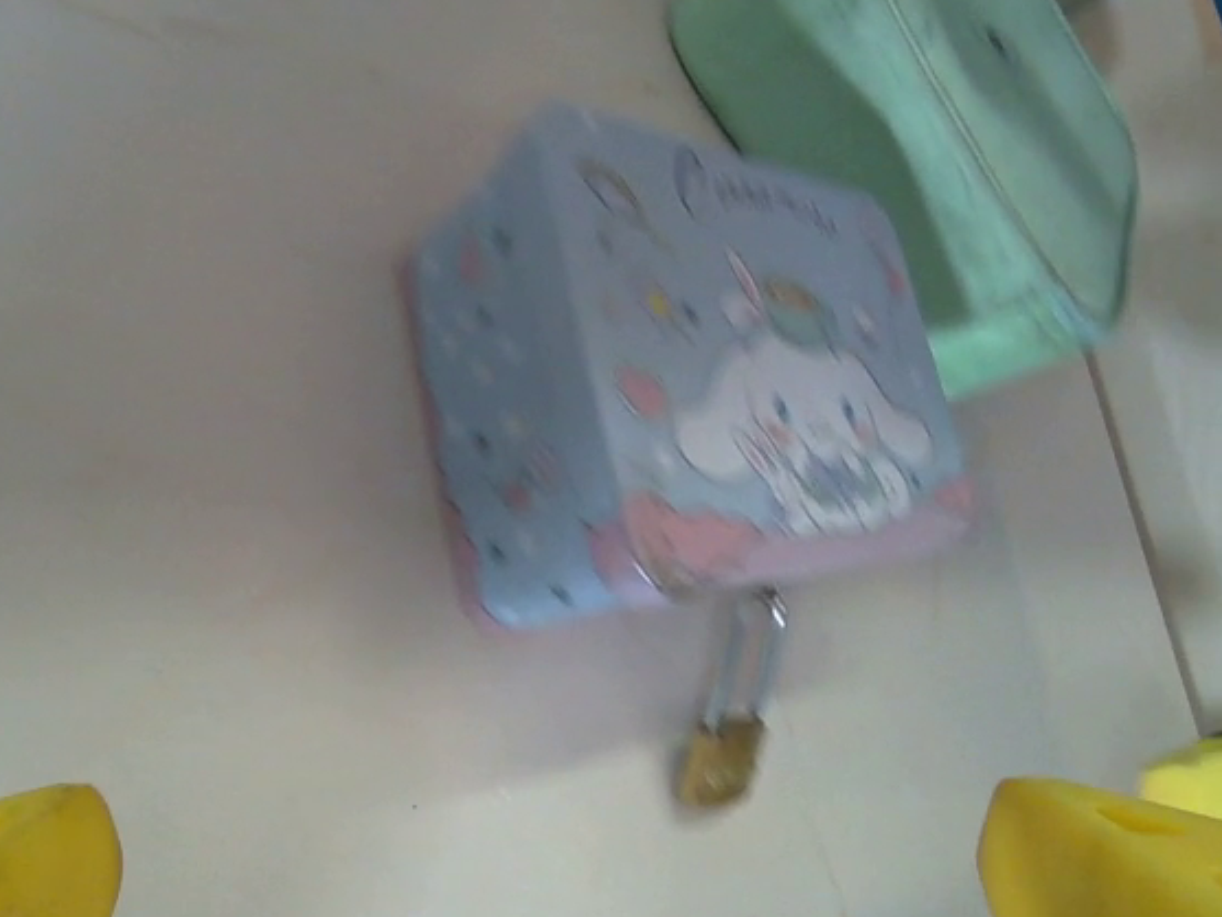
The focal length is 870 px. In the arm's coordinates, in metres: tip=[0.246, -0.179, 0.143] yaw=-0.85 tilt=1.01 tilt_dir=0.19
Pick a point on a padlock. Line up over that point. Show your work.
Padlock: at (718, 760)
Spot straight below the gripper: (178, 834)
Offset right in the image ≈ 0.157 m
Offset up in the image ≈ 0.022 m
Image right, in the arm's axes = (cos(yaw), sin(yaw)) = (cos(-0.85), sin(-0.85)) = (0.660, -0.751)
Image up, in the arm's axes = (-sin(yaw), cos(yaw)) = (0.751, 0.660)
Move = offset right × image right + offset up × image up = 0.157 × (0.660, -0.751) + 0.022 × (0.751, 0.660) = (0.120, -0.103) m
Target = tip + move = (0.246, -0.179) + (0.120, -0.103) = (0.366, -0.282) m
Distance to move = √(0.120² + (-0.103)²) = 0.158 m
Lined up already (within 0.02 m)? 0.158 ≥ 0.02, so no
